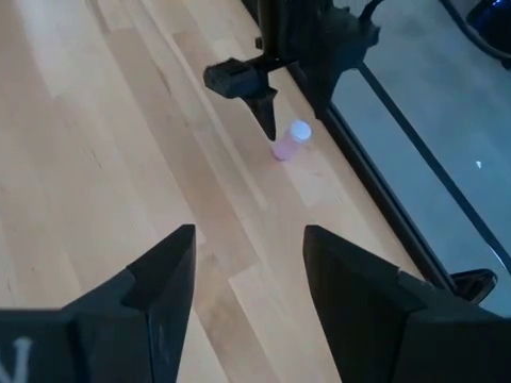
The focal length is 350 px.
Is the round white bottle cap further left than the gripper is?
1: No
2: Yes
1: No
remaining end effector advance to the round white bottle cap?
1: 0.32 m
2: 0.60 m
1: 0.32 m
